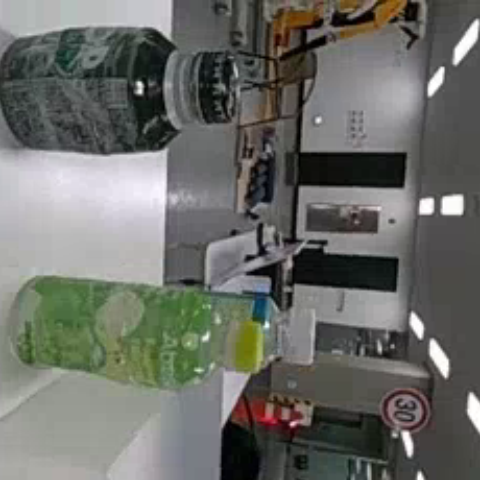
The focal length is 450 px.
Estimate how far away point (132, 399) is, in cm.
29.8
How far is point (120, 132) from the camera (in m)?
0.244
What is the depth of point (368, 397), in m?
7.880
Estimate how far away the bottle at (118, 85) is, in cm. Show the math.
Real span ≈ 6.6 cm
Opposite edges: (118, 28), (118, 153)
Span in pixels = 153 - 28 = 125 px
Distance from the camera = focal length × real span / span in pixels = 450 × 6.6 / 125 = 23.8 cm
